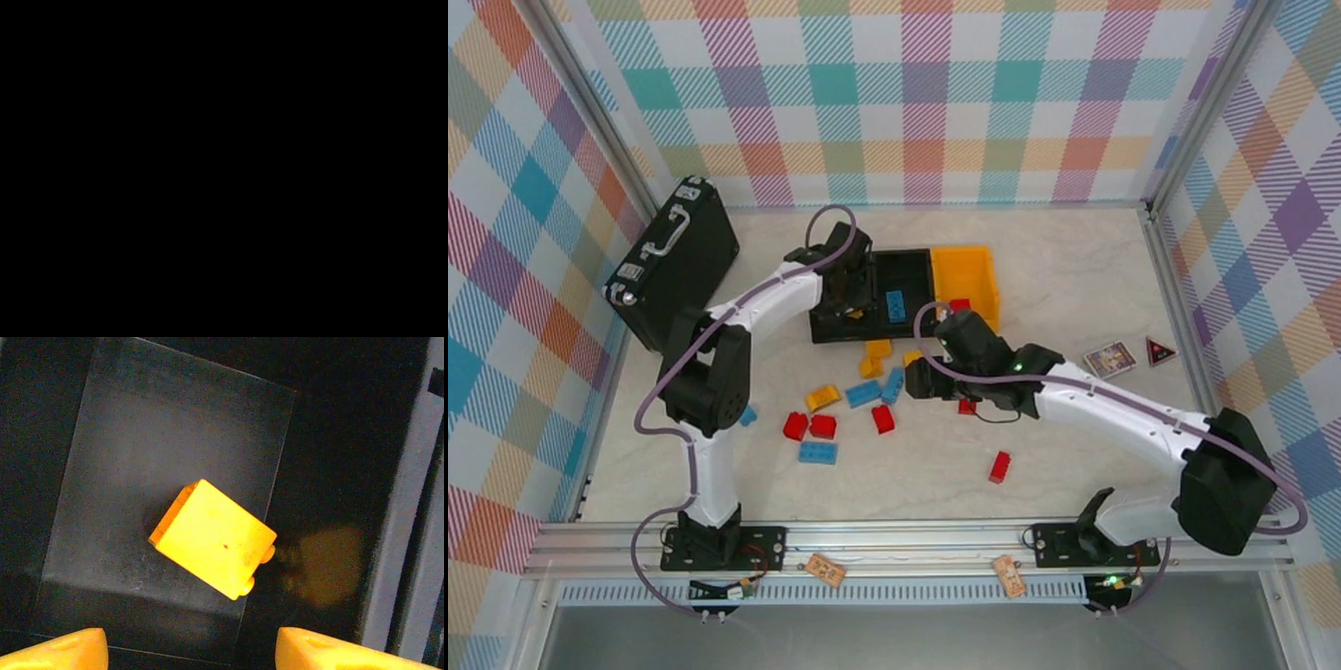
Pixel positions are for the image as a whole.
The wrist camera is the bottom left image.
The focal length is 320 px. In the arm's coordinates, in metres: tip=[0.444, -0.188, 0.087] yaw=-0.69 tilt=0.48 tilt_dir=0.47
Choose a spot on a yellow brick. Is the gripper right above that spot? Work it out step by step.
Yellow brick: at (214, 539)
Spot straight below the gripper: (164, 596)
Offset right in the image ≈ 0.015 m
Offset up in the image ≈ 0.029 m
Image right, in the arm's axes = (cos(yaw), sin(yaw)) = (cos(-0.69), sin(-0.69)) = (0.771, -0.637)
Image up, in the arm's axes = (-sin(yaw), cos(yaw)) = (0.637, 0.771)
Move = offset right × image right + offset up × image up = 0.015 × (0.771, -0.637) + 0.029 × (0.637, 0.771) = (0.030, 0.013) m
New position = tip + move = (0.444, -0.188) + (0.030, 0.013) = (0.474, -0.175) m
Length of the move = √(0.030² + 0.013²) = 0.033 m
Lined up (within 0.02 m)? 0.033 ≥ 0.02, so no
